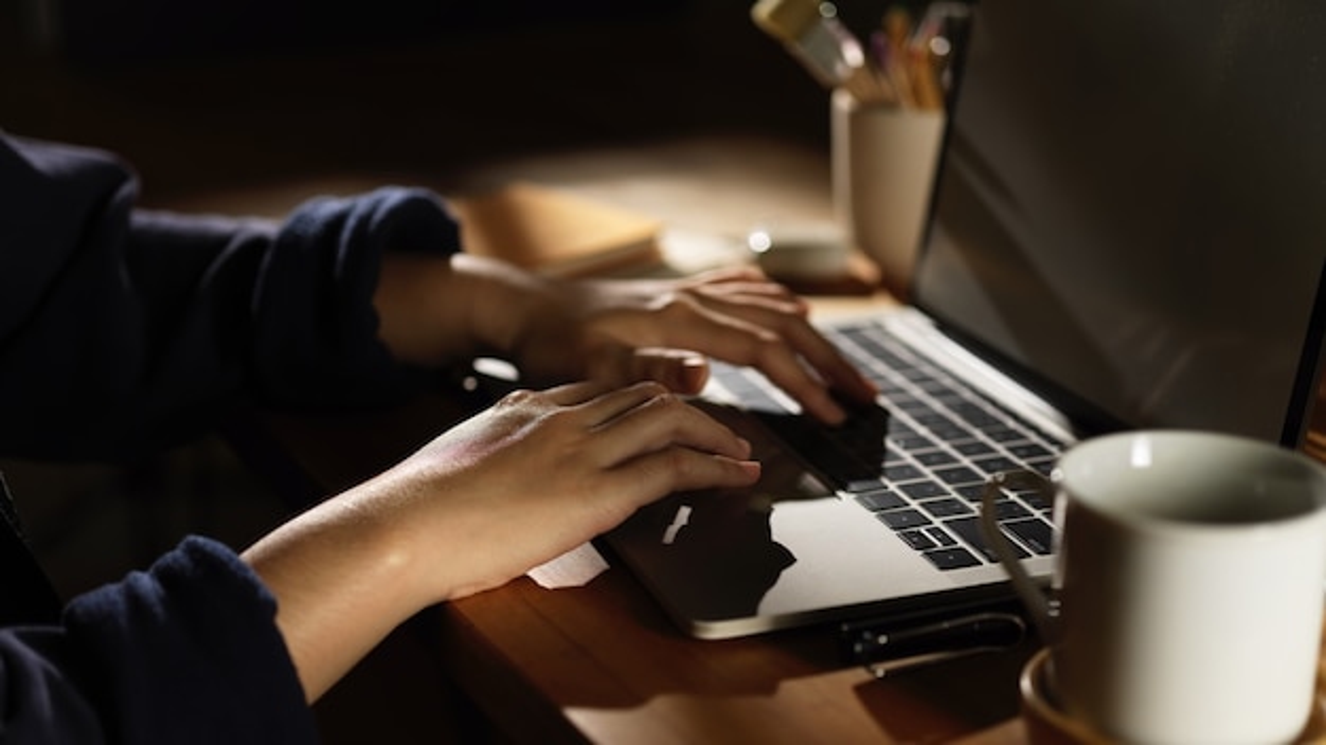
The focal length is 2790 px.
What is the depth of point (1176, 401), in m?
1.31
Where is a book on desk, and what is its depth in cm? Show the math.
Position in the image: (558, 231)
Endpoints: (458, 216), (659, 246)
Apparent size = √((659 - 458)² + (246 - 216)²) = 203 px
Physical size ≈ 12.2 cm
Distance from the camera = focal length · physical size / apparent size = 2790 · 12.2 / 203 = 167.7 cm
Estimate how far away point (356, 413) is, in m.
1.42
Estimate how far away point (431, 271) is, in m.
1.47
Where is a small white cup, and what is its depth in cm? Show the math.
Position in the image: (884, 180)
Endpoints: (877, 104), (899, 297)
Apparent size = √((899 - 877)² + (297 - 104)²) = 194 px
Physical size ≈ 11.3 cm
Distance from the camera = focal length · physical size / apparent size = 2790 · 11.3 / 194 = 162.5 cm
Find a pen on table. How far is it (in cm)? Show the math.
Position in the image: (926, 638)
Endpoints: (839, 646), (1026, 629)
Apparent size = √((1026 - 839)² + (646 - 629)²) = 188 px
Physical size ≈ 7.5 cm
Distance from the camera = focal length · physical size / apparent size = 2790 · 7.5 / 188 = 111.3 cm
